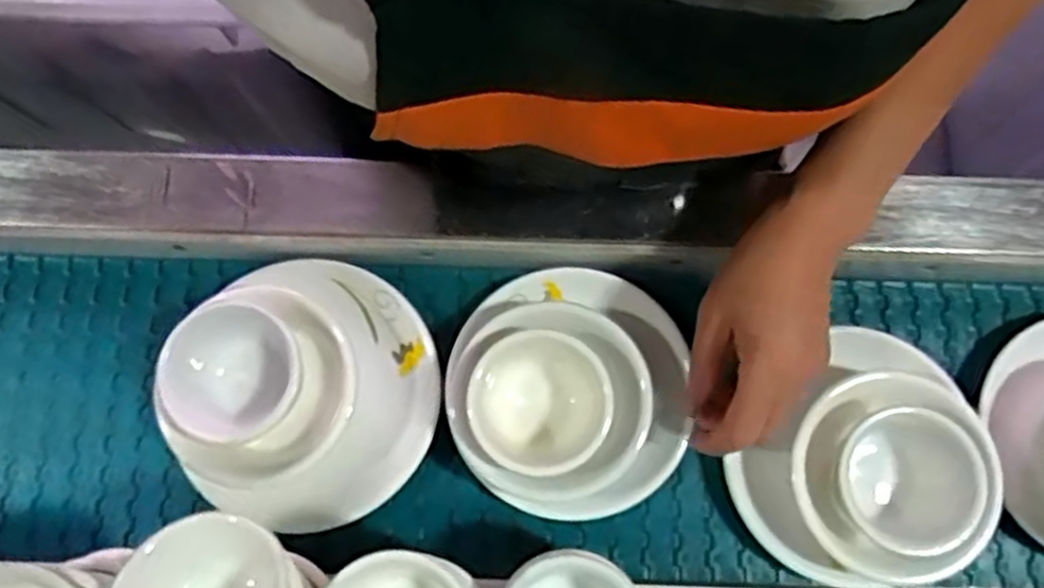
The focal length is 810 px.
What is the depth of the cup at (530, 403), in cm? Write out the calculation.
Edges: (465, 405), (614, 405)
True size ≈ 8.6 cm
Apparent size = 614 - 465 = 149 px
Distance from the camera = focal length * true size / apparent size = 810 * 8.6 / 149 = 46.8 cm
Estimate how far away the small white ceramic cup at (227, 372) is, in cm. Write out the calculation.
Edges: (155, 374), (300, 373)
True size ≈ 8.7 cm
Apparent size = sqrt((300 - 155)^2 + (374 - 373)^2) = 145 px
Distance from the camera = focal length * true size / apparent size = 810 * 8.7 / 145 = 48.6 cm
